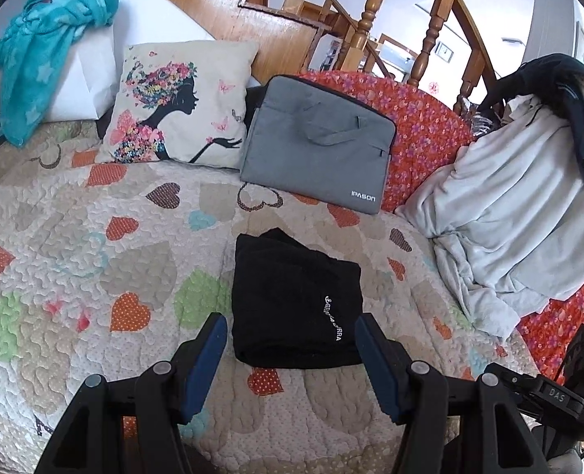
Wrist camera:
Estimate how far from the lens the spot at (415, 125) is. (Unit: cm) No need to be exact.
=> Its depth is about 64 cm.
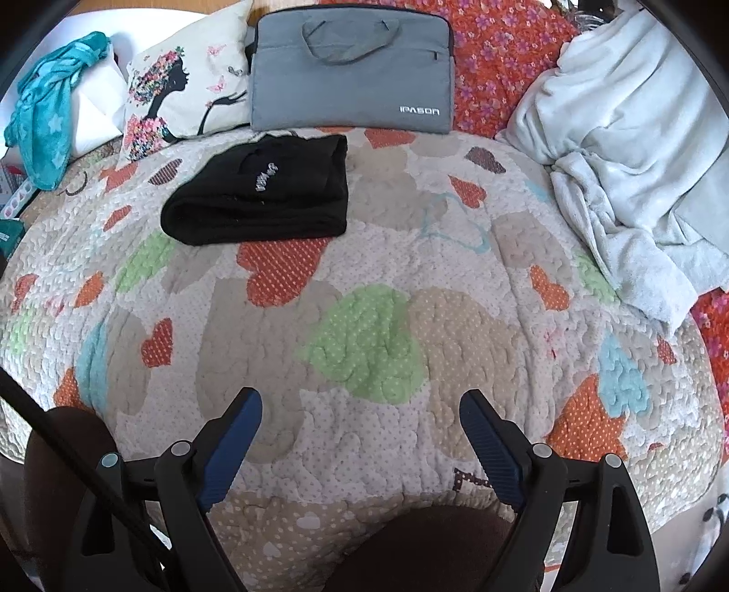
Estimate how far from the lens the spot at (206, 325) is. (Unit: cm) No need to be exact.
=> Its depth is about 20 cm.
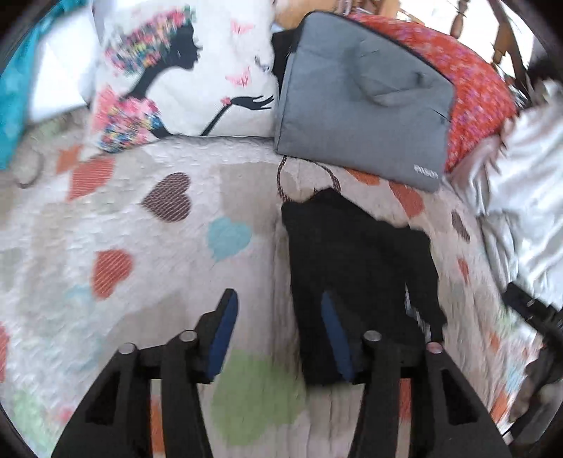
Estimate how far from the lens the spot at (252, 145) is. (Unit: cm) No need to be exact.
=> Its depth is about 34 cm.
